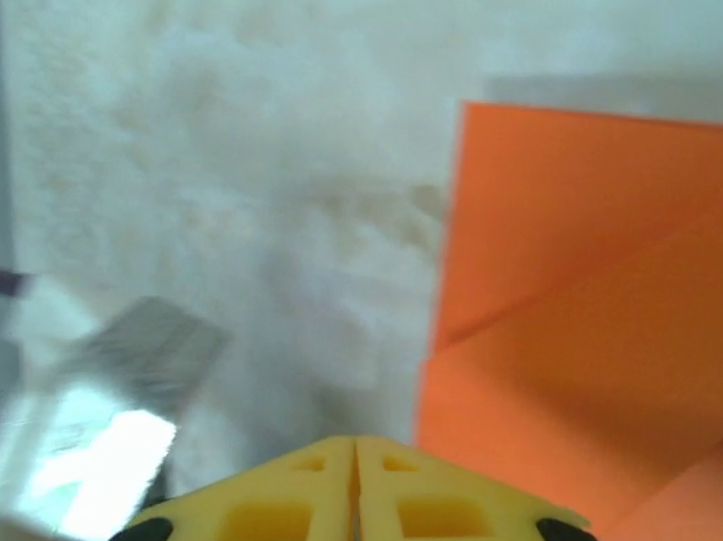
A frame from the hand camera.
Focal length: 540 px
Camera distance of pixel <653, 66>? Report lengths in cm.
The camera is separated from pixel <653, 66> by 9.7cm.
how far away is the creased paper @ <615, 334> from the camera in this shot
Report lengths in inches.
The range from the camera to the creased paper @ <615, 334> is 4.1in.
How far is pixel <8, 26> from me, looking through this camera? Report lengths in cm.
From where the picture was taken, pixel <8, 26> is about 44.3cm away.
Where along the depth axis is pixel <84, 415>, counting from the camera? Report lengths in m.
The estimated depth of pixel <84, 415> from the camera is 0.099m.
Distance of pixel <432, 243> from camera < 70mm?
No
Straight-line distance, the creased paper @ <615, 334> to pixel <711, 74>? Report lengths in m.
distance from the creased paper @ <615, 334> to pixel <711, 74> is roughly 0.049m
